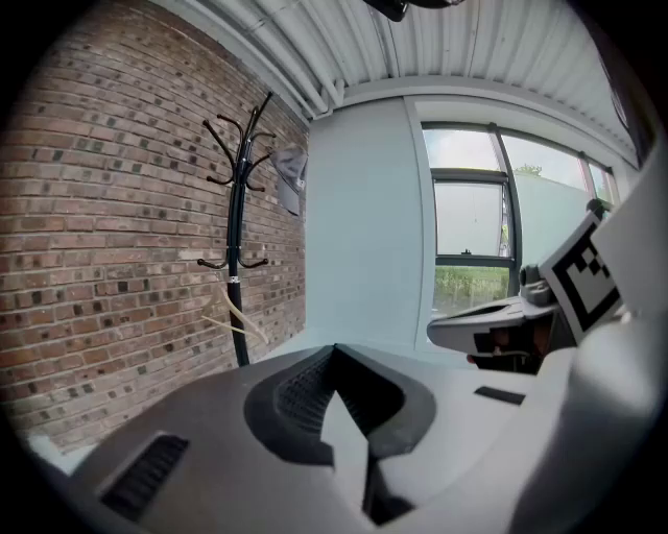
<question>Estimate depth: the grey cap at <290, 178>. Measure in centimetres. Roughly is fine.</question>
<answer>49 centimetres</answer>
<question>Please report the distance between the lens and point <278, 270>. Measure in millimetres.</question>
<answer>1215 millimetres</answer>
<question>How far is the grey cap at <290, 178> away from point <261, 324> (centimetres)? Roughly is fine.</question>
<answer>98 centimetres</answer>
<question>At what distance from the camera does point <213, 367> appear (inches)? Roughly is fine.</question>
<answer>27 inches</answer>
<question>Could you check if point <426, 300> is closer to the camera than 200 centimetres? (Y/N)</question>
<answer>Y</answer>
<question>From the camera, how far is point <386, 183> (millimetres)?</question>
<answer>1231 millimetres</answer>
